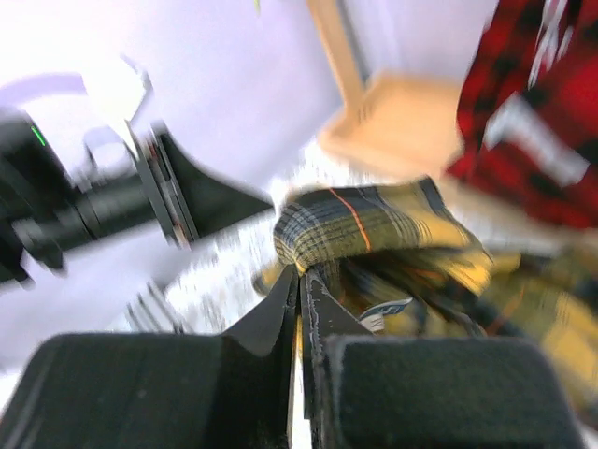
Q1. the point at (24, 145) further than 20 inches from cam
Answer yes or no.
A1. No

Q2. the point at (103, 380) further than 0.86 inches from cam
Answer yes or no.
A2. Yes

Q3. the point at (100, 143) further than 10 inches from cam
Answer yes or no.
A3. Yes

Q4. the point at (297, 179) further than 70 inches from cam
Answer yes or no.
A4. No

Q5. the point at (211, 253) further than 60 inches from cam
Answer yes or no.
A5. No

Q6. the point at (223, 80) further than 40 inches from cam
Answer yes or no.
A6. No

